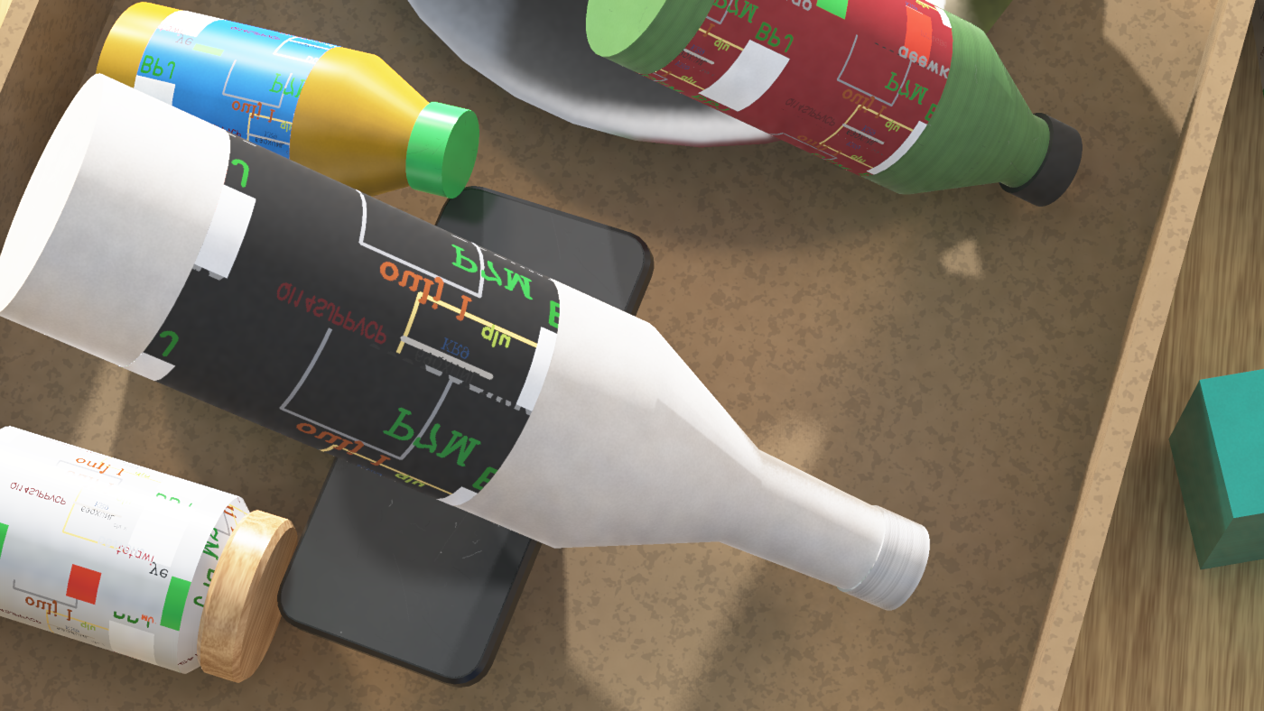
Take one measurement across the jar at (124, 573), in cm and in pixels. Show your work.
Real size ≈ 6.0 cm
Edges: (102, 647), (156, 471)
Apparent size = sqrt((156 - 102)^2 + (647 - 471)^2) = 184 px
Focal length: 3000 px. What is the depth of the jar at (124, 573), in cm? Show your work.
Depth = focal length * real size / apparent size = 3000 * 6.0 / 184 = 97.8 cm
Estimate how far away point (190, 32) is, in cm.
100.4
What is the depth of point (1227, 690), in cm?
100.7
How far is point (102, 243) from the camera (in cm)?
83.8
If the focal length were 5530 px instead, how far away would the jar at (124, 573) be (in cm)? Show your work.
Depth = focal length * real size / apparent size = 5530 * 6.0 / 184 = 180.3 cm
